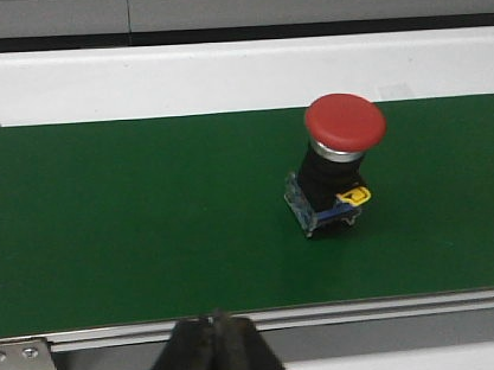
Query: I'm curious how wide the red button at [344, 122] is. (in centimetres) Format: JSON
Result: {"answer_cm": 3.8}
